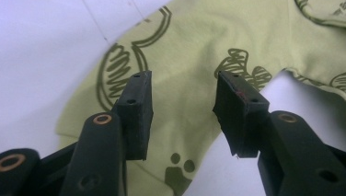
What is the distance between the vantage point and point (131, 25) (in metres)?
0.136

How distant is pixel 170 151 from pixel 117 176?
0.071 meters

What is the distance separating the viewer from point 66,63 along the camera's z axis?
12.3 centimetres

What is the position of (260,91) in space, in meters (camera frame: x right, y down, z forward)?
(0.069, -0.005, 0.156)

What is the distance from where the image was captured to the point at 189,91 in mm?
130

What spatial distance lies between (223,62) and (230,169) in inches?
2.96

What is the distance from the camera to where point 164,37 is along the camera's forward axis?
13.3cm

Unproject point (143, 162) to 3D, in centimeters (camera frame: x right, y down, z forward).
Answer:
(-1.7, 3.8, 11.6)

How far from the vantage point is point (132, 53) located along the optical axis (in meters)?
0.125

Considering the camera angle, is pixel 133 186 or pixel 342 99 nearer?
pixel 133 186

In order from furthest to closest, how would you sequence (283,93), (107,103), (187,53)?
(283,93) → (187,53) → (107,103)

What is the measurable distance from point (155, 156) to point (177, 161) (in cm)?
1.8

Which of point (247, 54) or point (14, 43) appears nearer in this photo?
point (14, 43)

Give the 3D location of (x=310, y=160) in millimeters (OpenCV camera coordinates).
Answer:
(40, 18, 57)

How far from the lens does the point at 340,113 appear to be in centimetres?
16.6

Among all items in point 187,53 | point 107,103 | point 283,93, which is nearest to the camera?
point 107,103

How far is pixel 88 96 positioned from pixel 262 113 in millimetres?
98

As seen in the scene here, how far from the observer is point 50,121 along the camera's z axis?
0.115m

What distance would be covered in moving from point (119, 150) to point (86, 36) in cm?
9.4

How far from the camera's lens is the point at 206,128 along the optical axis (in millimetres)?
126

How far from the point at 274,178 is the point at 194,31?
0.106 meters

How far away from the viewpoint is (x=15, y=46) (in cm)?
11.8
